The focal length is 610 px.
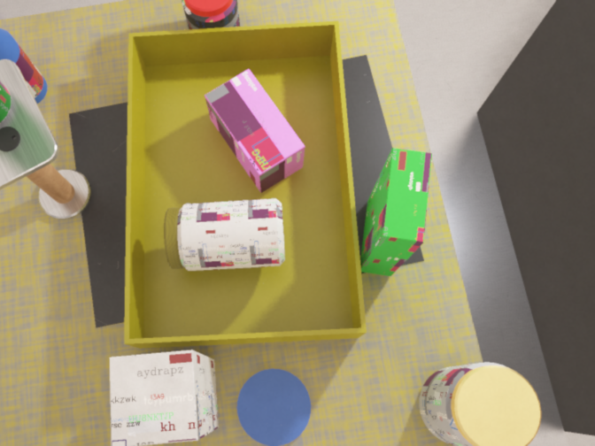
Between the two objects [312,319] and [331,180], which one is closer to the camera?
[312,319]

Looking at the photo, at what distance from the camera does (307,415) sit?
0.697m

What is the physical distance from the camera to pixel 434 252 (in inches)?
29.74

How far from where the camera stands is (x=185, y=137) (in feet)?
2.572

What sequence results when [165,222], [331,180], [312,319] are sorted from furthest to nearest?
[331,180] > [312,319] > [165,222]

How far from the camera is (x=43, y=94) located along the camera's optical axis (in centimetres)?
79.3

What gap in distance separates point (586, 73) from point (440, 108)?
1.629 ft

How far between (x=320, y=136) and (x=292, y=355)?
0.917 ft

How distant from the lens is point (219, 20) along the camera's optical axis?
0.739 meters

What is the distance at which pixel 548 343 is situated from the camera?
1318mm

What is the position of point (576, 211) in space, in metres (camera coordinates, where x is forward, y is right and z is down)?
(1.122, 0.498, -0.020)

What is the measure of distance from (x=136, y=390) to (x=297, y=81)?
1.515ft

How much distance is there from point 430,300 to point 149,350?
0.342m

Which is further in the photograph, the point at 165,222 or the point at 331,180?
the point at 331,180

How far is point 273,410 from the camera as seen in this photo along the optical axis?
697 millimetres

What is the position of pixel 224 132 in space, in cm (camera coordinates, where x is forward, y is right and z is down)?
(74.9, -9.1, -11.3)

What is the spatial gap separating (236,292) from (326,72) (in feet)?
1.040

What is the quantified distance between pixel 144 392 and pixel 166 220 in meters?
0.203

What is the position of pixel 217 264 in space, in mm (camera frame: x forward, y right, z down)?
(668, -89, 46)

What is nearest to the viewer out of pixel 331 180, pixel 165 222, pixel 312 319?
pixel 165 222

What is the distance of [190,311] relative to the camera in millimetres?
725

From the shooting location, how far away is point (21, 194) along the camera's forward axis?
0.761m
